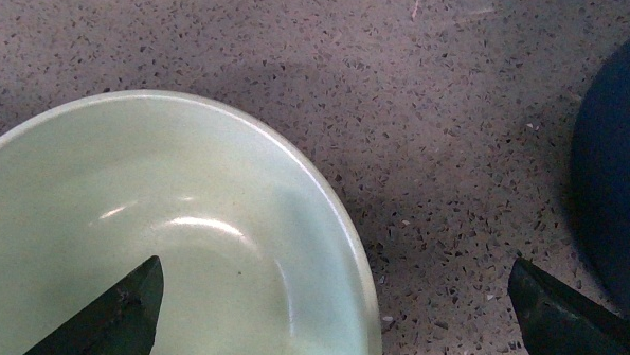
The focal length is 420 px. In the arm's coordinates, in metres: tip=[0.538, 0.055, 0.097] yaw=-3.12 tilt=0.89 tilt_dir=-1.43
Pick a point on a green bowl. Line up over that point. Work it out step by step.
Green bowl: pixel (108, 181)
Spot straight below the gripper: (326, 271)
Gap right in the picture ≈ -0.074 m
Gap up in the picture ≈ 0.032 m
Picture right, in the arm's axes = (cos(yaw), sin(yaw)) = (cos(-3.12), sin(-3.12)) = (-1.000, -0.022)
Picture up, in the arm's axes = (-sin(yaw), cos(yaw)) = (0.022, -1.000)
Move = gap right · picture right + gap up · picture up = -0.074 · (-1.000, -0.022) + 0.032 · (0.022, -1.000) = (0.075, -0.030) m
Target = tip + move = (0.538, 0.055) + (0.075, -0.030) = (0.613, 0.025) m
Distance to move = √(0.075² + (-0.030)²) = 0.081 m
Lined up before moving (within 0.02 m)? 0.081 ≥ 0.02, so no
